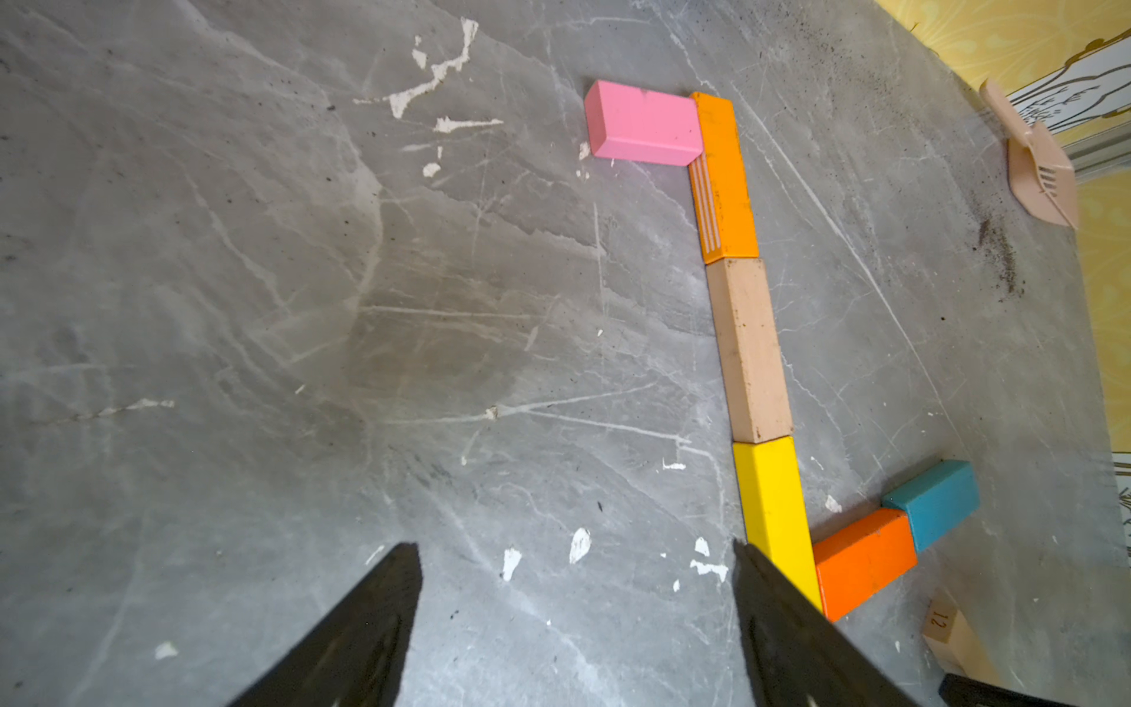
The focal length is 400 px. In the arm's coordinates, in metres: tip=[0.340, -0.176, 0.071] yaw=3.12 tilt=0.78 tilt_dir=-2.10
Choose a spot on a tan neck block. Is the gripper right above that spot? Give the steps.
Tan neck block: pixel (753, 349)
Spot straight below the gripper: (496, 512)
Offset right in the picture ≈ 0.127 m
Offset up in the picture ≈ 0.067 m
Picture right, in the arm's axes = (cos(yaw), sin(yaw)) = (cos(3.12), sin(3.12)) = (-1.000, 0.022)
Picture up, in the arm's axes = (-sin(yaw), cos(yaw)) = (-0.022, -1.000)
Move = offset right * picture right + offset up * picture up = 0.127 * (-1.000, 0.022) + 0.067 * (-0.022, -1.000) = (-0.128, -0.064) m
Target = tip + move = (0.340, -0.176) + (-0.128, -0.064) = (0.212, -0.240) m
Distance to move = sqrt((-0.128)^2 + (-0.064)^2) = 0.143 m
Lined up (within 0.02 m)? 0.143 >= 0.02, so no
